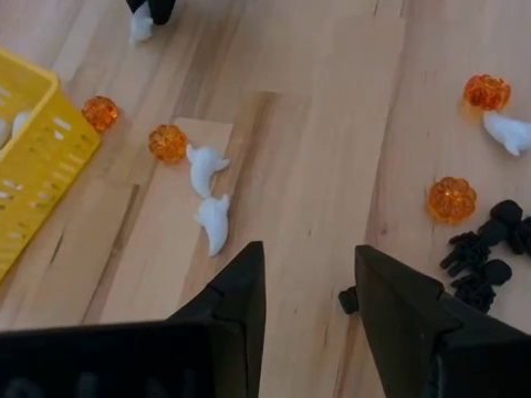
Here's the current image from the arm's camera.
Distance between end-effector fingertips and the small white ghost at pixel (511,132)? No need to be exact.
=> about 135 mm
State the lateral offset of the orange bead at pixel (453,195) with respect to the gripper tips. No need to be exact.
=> 67 mm to the right
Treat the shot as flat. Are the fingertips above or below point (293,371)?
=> above
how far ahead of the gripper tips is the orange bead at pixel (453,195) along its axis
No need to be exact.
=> about 72 mm
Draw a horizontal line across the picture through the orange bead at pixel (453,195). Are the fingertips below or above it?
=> below
